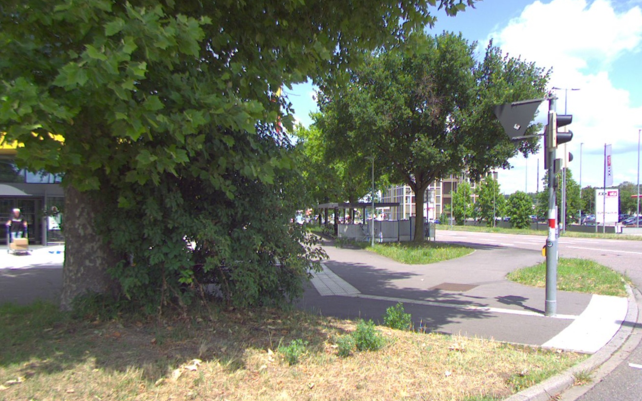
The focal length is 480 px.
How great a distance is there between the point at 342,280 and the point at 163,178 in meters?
7.82

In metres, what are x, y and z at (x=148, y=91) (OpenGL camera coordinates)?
(-1.58, 0.95, -4.41)

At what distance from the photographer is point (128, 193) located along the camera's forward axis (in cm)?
510

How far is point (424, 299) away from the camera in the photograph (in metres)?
9.52

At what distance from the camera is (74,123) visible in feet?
13.7

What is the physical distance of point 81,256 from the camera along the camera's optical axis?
569cm

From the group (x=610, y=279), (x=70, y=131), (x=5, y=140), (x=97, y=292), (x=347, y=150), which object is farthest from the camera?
(x=347, y=150)

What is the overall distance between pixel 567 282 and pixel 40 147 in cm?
1093

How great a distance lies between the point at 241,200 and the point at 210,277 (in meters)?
1.45

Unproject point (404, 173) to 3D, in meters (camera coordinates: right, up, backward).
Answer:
(4.60, 1.44, -26.95)

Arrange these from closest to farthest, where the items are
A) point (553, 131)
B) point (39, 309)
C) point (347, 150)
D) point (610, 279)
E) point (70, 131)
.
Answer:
1. point (70, 131)
2. point (39, 309)
3. point (553, 131)
4. point (610, 279)
5. point (347, 150)

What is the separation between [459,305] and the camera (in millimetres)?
8832

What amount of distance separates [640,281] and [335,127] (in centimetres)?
1573

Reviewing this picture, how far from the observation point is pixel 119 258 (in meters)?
5.92

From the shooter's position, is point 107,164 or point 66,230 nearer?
point 107,164

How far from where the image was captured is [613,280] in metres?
11.4

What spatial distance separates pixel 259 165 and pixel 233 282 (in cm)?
153

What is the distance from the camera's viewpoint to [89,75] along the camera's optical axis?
3462 millimetres

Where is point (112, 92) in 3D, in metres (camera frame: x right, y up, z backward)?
(-1.89, 0.94, -4.38)

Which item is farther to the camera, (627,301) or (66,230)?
(627,301)

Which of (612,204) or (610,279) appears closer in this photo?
(610,279)

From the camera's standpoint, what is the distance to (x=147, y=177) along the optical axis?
475 cm

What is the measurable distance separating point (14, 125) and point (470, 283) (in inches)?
414
